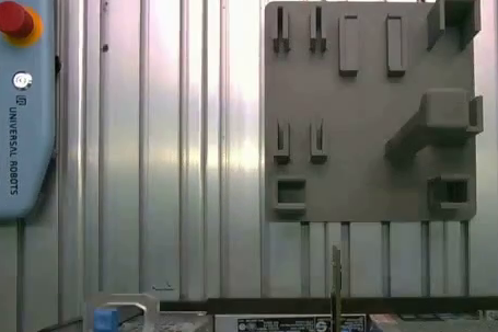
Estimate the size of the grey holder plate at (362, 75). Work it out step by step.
Physical size ≈ 21.6 cm
Edge pixels: (373, 3), (373, 220)
Apparent size = 220 - 3 = 217 px
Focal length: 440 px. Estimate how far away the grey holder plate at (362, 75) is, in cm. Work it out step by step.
Distance = focal length · physical size / apparent size = 440 · 21.6 / 217 = 43.8 cm
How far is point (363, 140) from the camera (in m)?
0.42
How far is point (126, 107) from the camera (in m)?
0.43
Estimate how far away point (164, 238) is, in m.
0.42
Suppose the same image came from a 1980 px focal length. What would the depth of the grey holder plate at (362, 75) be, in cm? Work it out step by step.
Distance = focal length · physical size / apparent size = 1980 · 21.6 / 217 = 197.1 cm
